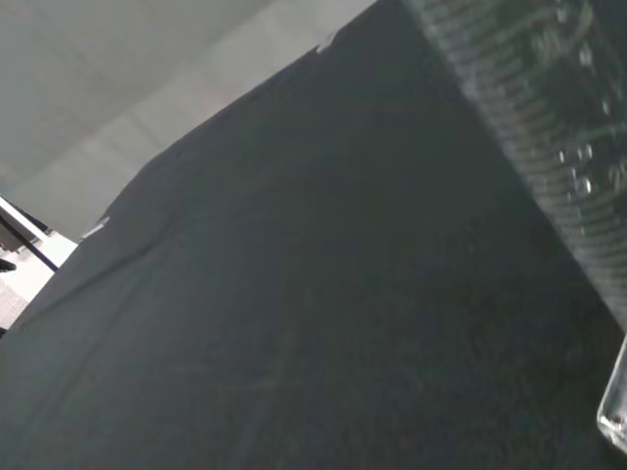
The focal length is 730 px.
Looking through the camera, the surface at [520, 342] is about 9.5 inches away.
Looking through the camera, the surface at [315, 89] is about 27.4 inches away.
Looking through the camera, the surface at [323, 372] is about 12.1 inches away.
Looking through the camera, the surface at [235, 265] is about 18.8 inches away.
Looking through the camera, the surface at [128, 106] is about 80.9 inches away.
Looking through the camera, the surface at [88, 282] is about 28.0 inches away.
